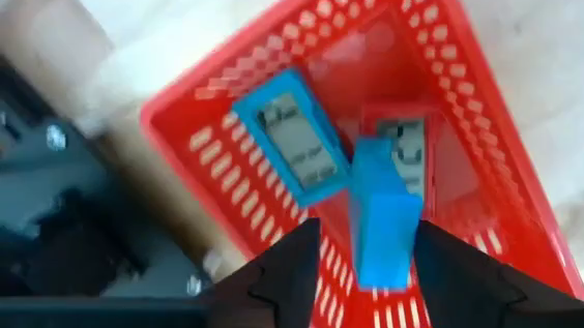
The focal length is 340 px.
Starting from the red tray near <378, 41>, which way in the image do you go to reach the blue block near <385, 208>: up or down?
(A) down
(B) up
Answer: A
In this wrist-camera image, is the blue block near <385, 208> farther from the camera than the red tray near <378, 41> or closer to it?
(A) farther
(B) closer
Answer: B
